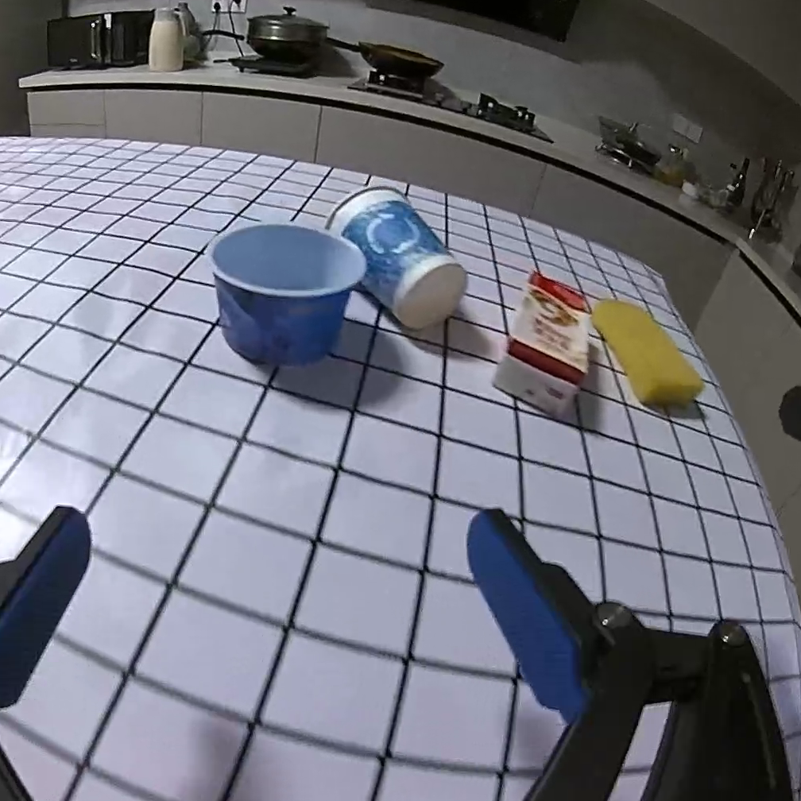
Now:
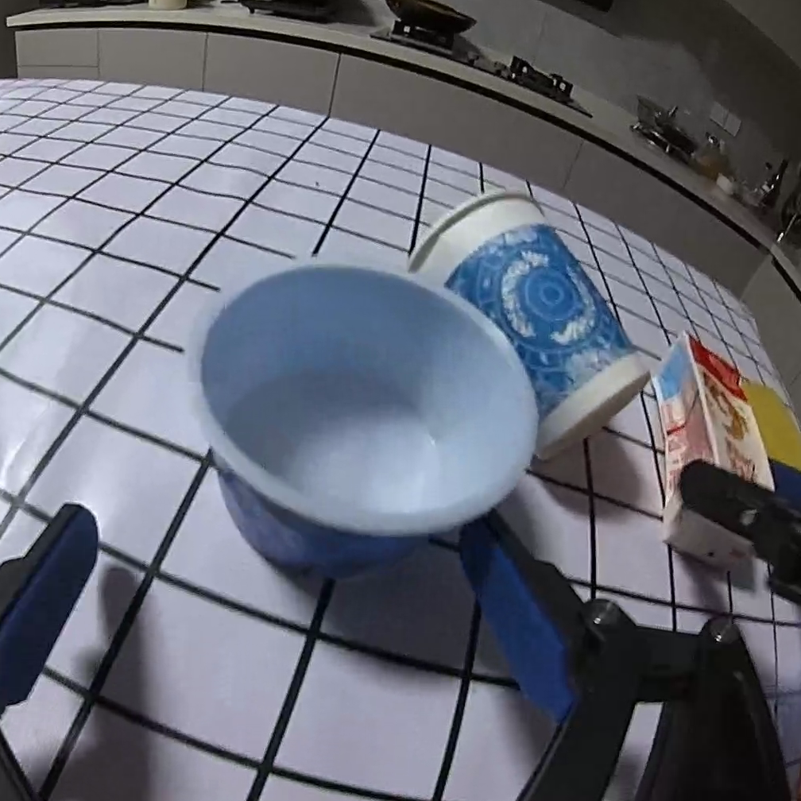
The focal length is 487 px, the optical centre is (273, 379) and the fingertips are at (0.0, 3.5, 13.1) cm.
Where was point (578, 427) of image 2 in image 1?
[411, 293]
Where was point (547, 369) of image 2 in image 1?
[391, 267]
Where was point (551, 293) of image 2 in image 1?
[394, 231]
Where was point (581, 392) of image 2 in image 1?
[408, 273]
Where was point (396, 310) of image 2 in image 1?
[305, 245]
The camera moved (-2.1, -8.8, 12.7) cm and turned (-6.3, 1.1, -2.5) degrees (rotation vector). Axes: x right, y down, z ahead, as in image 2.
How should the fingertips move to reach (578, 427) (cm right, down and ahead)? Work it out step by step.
Same point in image 1: (411, 293)
Lens distortion: large, but it mostly cancels out here
Corrected for the turn = (411, 293) rotated by (6.3, -1.1, 2.5) degrees = (409, 243)
Shift in y = 243 - 427 = -184 px
Pixels from centre = 243 - 379 = -136 px
Depth = (focal length · move down - pixels from centre · move ahead) / shift = (487 · (-8.8) - (-136) · 12.7) / (-184) = (-4285.6 - (-1727.2)) / (-184) = -2558.4 / (-184) = 13.9 cm
Right of the camera ≈ 10.2 cm
Down from the camera ≈ 1.6 cm
Offset = (right, down, depth) - fingertips = (10.2, 1.6, 13.9) - (0.0, 3.5, 13.1) = (10.2, -1.9, 0.8) cm
Is that point where the fingertips would close? no
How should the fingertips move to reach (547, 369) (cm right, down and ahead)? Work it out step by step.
Same point in image 1: (391, 267)
Lens distortion: too large to triangulate
Depth by eye ≈ 13.9 cm
Right of the camera ≈ 8.8 cm
Down from the camera ≈ -0.3 cm
Offset = (right, down, depth) - fingertips = (8.8, -0.3, 13.9) - (0.0, 3.5, 13.1) = (8.8, -3.8, 0.8) cm
Is that point where the fingertips would close? no
